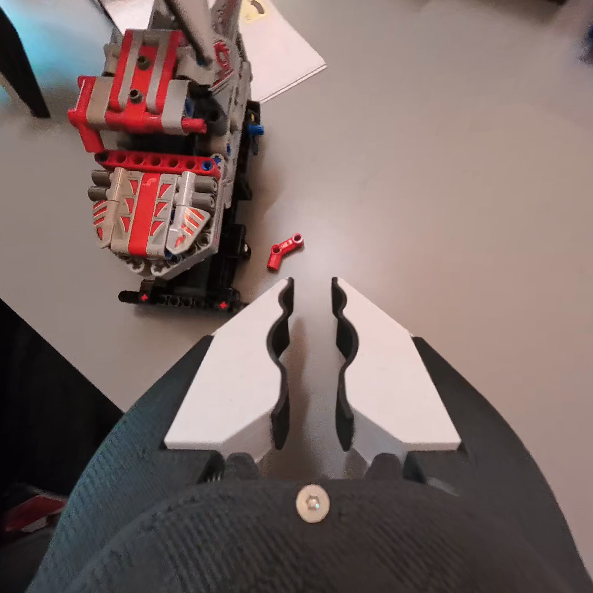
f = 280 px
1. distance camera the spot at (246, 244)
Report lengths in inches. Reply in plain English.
Relative to the camera, the spot at (246, 244) sits at a depth of 7.4in.
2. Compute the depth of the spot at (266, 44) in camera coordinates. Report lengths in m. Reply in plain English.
The spot at (266, 44) sits 0.252m from the camera.
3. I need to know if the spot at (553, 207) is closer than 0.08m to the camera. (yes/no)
no
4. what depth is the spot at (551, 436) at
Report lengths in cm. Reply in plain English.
Measured from the camera, the spot at (551, 436) is 14.5cm away.
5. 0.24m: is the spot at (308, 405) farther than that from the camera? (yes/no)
no
